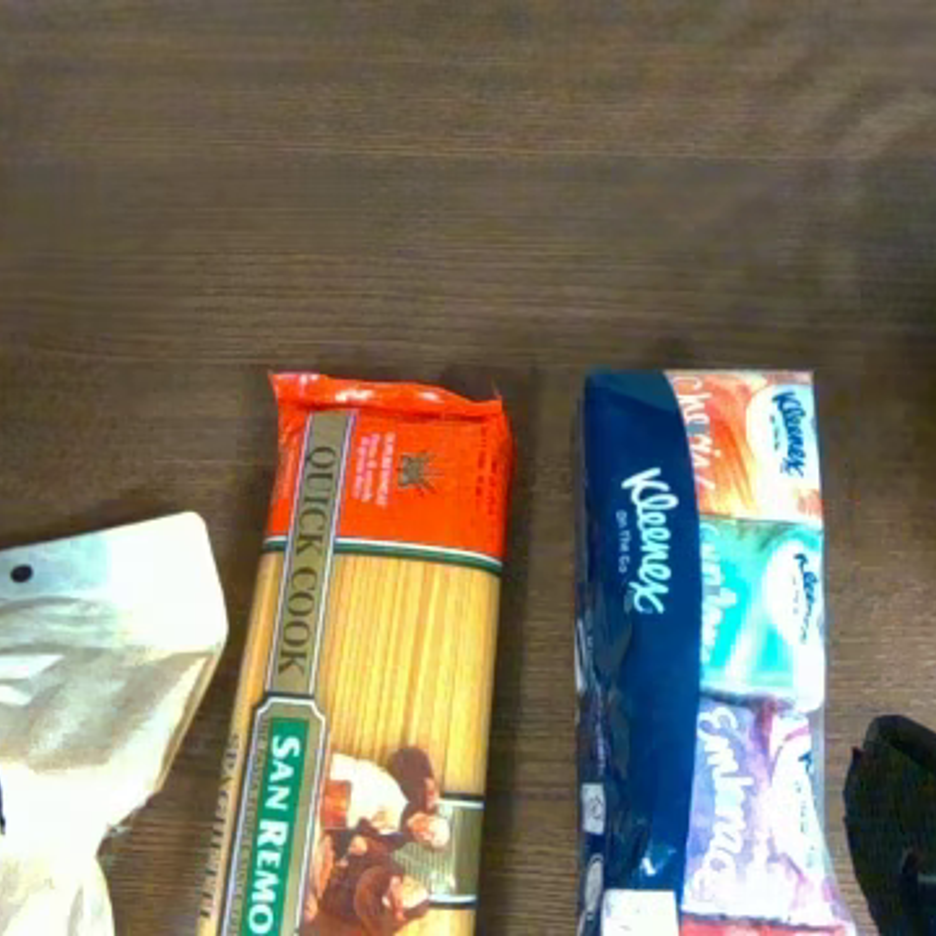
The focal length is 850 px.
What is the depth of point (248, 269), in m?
0.371
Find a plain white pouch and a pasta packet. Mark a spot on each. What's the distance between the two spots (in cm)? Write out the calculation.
Plain white pouch: pixel (48, 640), depth: about 28.9 cm
Pasta packet: pixel (360, 724), depth: about 26.4 cm
Offset across the image: about 11.2 cm
Depth offset = 28.9 - 26.4 = 2.5 cm
Total distance = sqrt(offset across the image^2 + depth offset^2) = sqrt(11.2^2 + 2.5^2) = 11.5 cm
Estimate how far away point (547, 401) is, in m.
0.337
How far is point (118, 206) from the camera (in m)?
0.389
